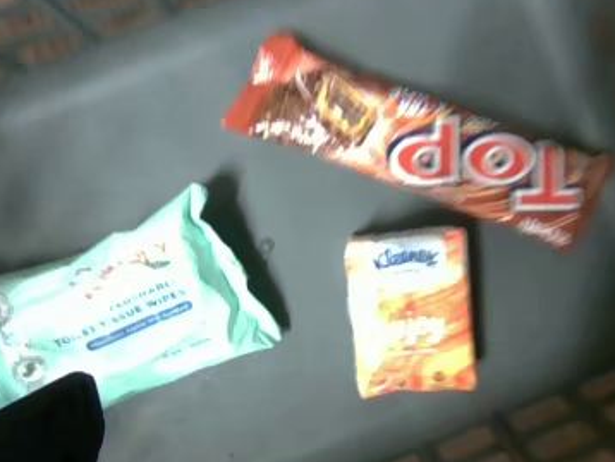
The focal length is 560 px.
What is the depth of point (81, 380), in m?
0.093
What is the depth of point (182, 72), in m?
0.266
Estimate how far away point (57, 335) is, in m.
0.240
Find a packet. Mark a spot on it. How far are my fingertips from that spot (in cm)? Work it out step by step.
Where the fingertips would meet: at (356, 406), depth ~ 9.5 cm
Packet: at (134, 313), depth ~ 24.1 cm
Ahead = object depth - fingertip depth = 24.1 - 9.5 = 14.6 cm
Right of the fingertips ~ -9.8 cm
Down from the fingertips ~ 1.2 cm
Total distance = sqrt(ahead**2 + right**2 + down**2) = sqrt(14.6**2 + (-9.8)**2 + 1.2**2) = 17.6 cm
